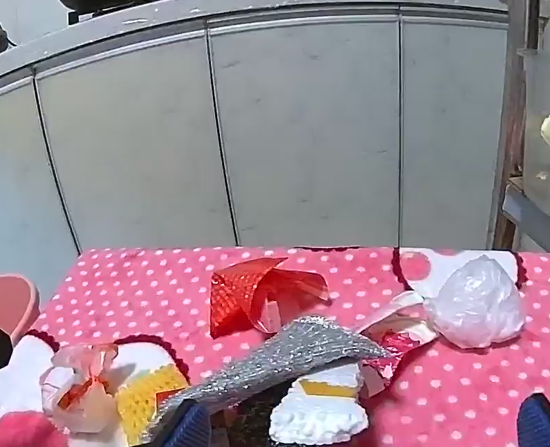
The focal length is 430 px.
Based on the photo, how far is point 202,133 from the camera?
0.89m

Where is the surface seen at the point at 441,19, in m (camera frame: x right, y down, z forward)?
(0.333, -0.458, 0.801)

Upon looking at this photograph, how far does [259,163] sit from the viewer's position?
0.93 m

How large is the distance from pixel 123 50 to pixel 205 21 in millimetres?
176

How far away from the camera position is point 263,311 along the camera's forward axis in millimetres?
289

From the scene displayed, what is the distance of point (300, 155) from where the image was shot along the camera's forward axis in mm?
924

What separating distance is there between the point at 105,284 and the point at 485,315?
1.137 ft

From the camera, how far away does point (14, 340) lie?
1.111 feet

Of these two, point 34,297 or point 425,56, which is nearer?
point 34,297

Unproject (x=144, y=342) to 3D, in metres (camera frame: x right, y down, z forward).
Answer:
(-0.108, 0.091, 0.326)

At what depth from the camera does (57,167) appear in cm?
88.0

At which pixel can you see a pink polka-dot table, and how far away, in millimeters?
[466,436], 206 millimeters

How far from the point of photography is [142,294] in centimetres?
38.3

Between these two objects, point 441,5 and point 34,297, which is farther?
point 441,5

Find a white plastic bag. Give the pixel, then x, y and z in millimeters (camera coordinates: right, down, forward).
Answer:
(477, 302), at (131, 50, 252)

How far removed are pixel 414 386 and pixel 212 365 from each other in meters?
0.14

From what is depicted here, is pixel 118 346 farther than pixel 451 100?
No

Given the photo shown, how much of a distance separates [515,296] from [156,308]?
0.956 feet

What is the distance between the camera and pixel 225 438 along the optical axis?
0.669 feet

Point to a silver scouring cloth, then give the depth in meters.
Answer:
(279, 360), 0.177 meters
